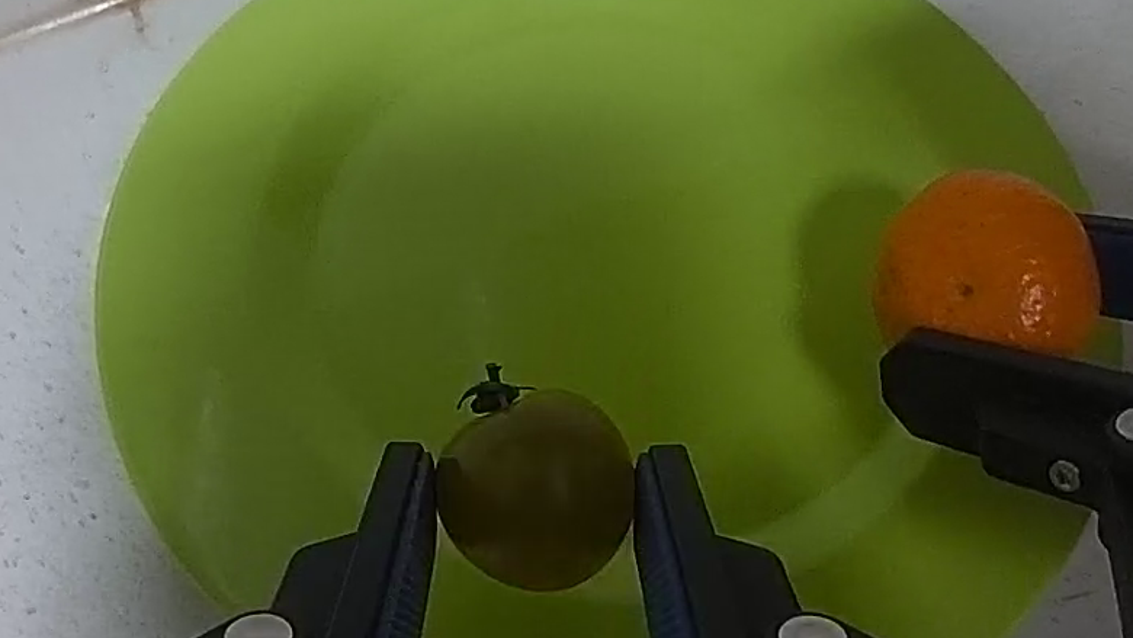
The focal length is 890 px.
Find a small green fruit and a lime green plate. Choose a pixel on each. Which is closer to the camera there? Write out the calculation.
Small green fruit: at (536, 486), depth ≈ 10.9 cm
Lime green plate: at (545, 130), depth ≈ 20.8 cm
Depths: 10.9 < 20.8
Answer: small green fruit
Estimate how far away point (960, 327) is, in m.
0.128
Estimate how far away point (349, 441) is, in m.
0.160
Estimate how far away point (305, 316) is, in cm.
17.5
